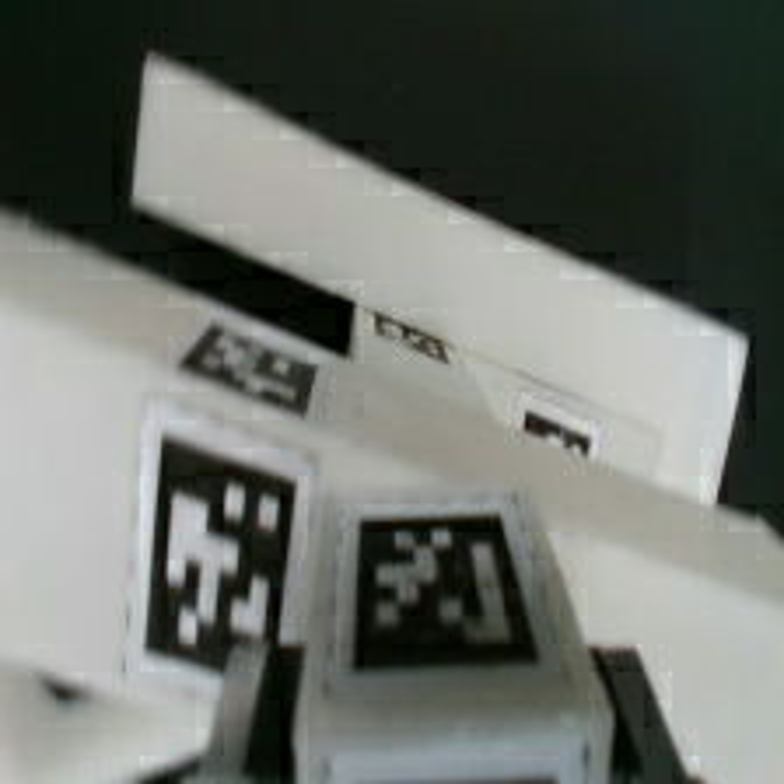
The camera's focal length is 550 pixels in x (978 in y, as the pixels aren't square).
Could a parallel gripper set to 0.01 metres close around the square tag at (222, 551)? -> no
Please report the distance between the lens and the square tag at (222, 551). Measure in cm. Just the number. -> 9.1
